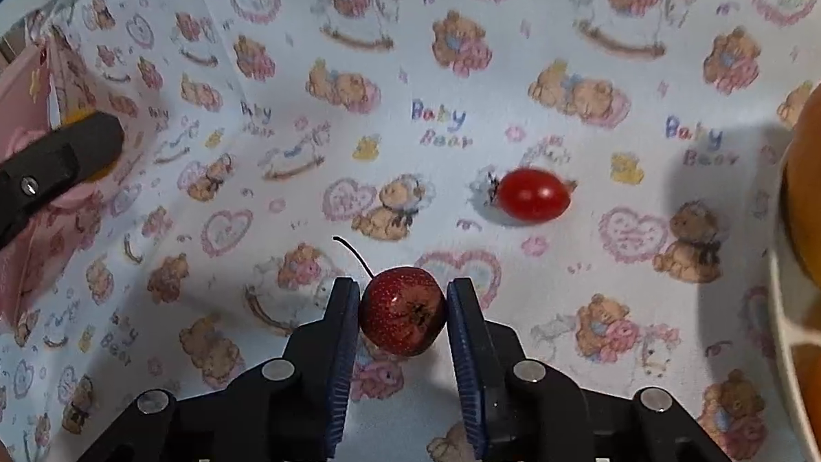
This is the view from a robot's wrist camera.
Between the cherry tomato and the small dark-red fruit, the nearer to the camera turns out to be the small dark-red fruit.
The breadth of the cherry tomato is about 0.9 inches.
